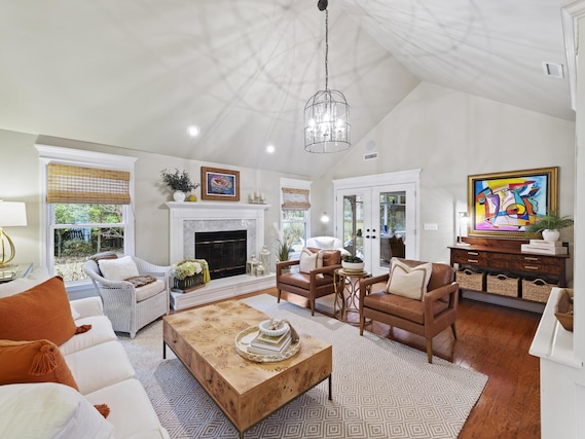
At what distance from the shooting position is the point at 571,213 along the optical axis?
3732 millimetres

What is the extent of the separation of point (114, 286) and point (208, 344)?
5.36 ft

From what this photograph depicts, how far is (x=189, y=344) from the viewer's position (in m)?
2.02

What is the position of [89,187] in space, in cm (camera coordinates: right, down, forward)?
(-276, -43, 356)

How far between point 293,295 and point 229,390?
3.05 metres

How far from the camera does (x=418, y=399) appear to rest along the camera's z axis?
2100 mm

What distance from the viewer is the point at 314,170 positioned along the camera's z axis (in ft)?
21.1

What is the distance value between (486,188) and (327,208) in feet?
10.5

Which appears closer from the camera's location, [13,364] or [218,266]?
[13,364]

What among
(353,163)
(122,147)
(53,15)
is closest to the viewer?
(53,15)

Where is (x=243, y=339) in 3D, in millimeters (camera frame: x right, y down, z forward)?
(-379, 910, 2045)

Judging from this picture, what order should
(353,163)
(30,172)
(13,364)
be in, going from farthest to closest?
1. (353,163)
2. (30,172)
3. (13,364)

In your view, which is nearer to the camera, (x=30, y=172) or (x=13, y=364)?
(x=13, y=364)

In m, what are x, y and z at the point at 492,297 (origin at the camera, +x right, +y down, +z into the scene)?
(3.06, 1.20, 4.35)

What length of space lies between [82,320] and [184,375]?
0.99 m

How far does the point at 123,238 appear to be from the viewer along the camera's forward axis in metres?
3.95

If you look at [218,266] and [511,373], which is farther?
[218,266]

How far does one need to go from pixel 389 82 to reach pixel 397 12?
6.79ft

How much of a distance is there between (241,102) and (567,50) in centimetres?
339

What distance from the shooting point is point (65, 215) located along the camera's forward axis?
11.4ft

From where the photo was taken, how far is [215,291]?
4.29m

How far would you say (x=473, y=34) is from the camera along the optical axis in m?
2.58

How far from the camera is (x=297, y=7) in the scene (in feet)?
9.98
